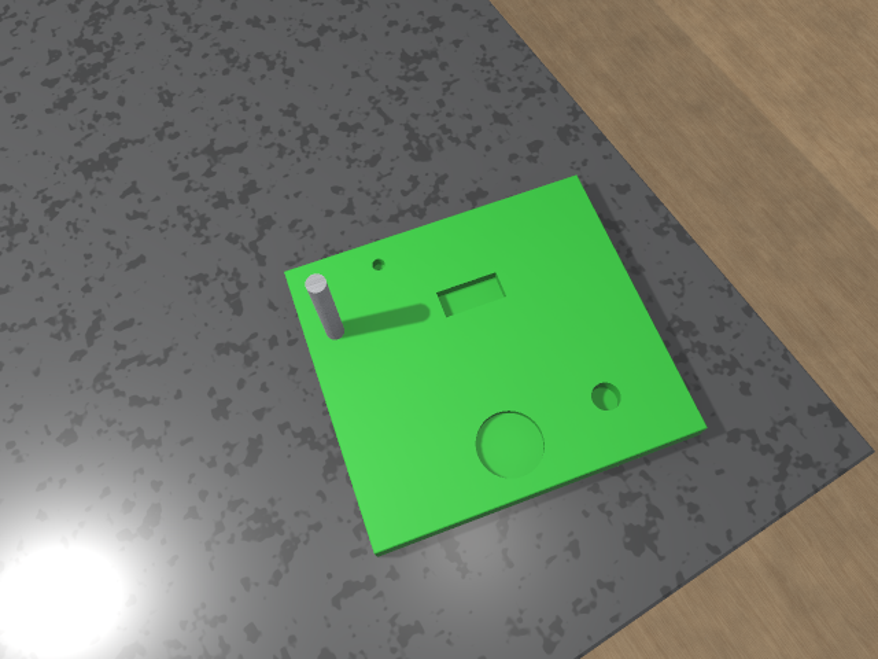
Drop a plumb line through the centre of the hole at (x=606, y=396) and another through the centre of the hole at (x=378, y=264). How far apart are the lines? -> 152 millimeters
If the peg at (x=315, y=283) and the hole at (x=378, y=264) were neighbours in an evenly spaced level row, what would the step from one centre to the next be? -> 48 millimeters
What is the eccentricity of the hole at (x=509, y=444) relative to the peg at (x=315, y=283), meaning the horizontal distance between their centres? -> 118 millimeters
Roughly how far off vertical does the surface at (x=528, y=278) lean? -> 90 degrees
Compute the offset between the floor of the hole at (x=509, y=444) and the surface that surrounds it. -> 4 millimeters
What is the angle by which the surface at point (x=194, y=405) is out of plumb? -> 90 degrees
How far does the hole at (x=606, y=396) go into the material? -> 10 millimeters
